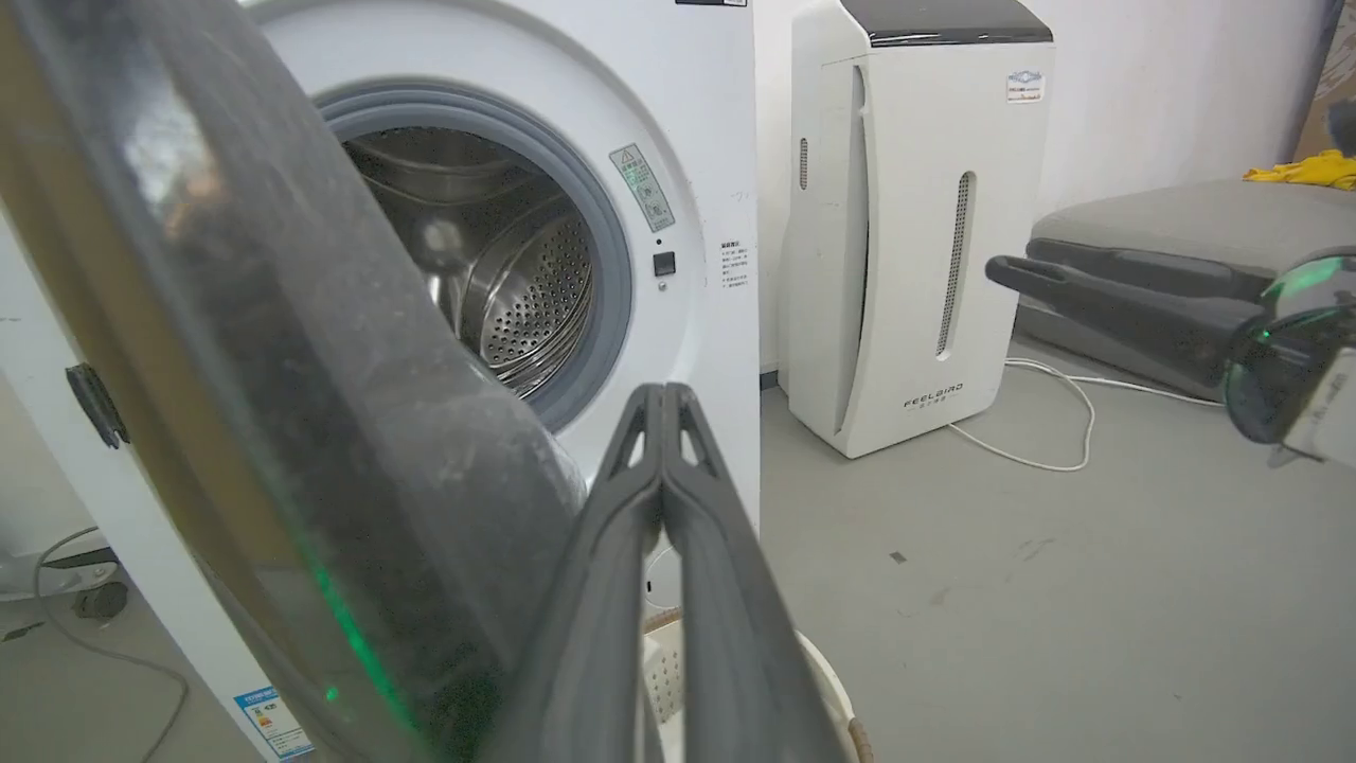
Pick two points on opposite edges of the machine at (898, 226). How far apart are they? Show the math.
True size ≈ 40.2 cm
Opposite edges: (790, 222), (1028, 233)
Size in pixels = √((1028 - 790)² + (233 - 222)²) = 238 px
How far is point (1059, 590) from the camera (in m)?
0.68
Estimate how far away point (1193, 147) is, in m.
1.33
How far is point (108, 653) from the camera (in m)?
0.70
